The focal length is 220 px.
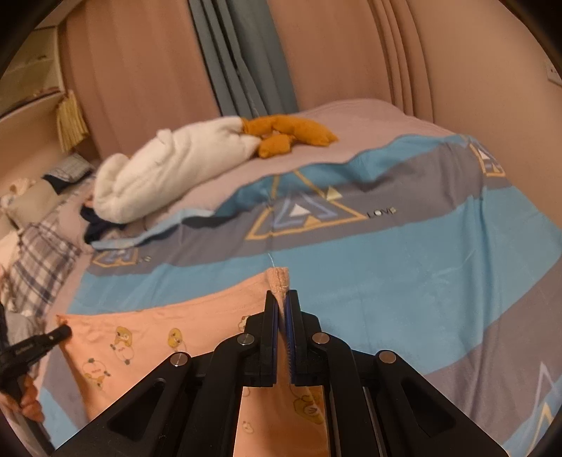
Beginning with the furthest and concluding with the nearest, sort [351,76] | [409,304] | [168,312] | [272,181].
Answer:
1. [351,76]
2. [272,181]
3. [409,304]
4. [168,312]

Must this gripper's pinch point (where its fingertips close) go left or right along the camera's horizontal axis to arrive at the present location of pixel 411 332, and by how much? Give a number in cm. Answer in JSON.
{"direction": "right", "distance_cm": 15.6}

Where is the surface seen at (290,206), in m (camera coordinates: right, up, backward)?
(0.022, 0.081, -0.487)

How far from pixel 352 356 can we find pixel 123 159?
812mm

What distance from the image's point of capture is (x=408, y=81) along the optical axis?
0.851 m

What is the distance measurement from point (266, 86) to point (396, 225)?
1.034 meters

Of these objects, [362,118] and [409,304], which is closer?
[409,304]

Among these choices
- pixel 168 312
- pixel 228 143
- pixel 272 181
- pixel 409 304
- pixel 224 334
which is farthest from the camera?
pixel 228 143

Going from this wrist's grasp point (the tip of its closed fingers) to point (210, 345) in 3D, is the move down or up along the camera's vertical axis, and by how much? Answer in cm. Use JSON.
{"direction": "down", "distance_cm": 4.3}

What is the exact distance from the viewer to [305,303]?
292mm

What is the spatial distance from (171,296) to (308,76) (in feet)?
3.918

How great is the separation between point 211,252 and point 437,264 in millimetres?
416

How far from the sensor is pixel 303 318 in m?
0.093

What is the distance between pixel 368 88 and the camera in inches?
36.60

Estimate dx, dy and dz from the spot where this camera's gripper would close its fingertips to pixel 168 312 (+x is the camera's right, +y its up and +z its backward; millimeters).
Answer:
(-108, -31, -52)

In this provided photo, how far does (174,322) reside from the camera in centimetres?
17.1

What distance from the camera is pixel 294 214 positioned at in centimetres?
46.0

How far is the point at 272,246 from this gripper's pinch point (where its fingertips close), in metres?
0.274

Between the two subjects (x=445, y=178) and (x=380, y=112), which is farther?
(x=380, y=112)

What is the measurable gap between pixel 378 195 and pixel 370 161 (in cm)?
7.7

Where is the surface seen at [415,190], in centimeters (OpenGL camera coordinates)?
(28.7, 10.9, -38.8)

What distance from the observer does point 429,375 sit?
0.529 ft

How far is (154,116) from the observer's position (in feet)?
3.362

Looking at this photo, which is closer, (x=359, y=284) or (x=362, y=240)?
(x=359, y=284)

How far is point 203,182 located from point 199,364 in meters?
0.568

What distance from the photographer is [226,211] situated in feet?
1.621

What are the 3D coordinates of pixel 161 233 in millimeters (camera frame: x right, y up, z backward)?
(-326, 23, -530)
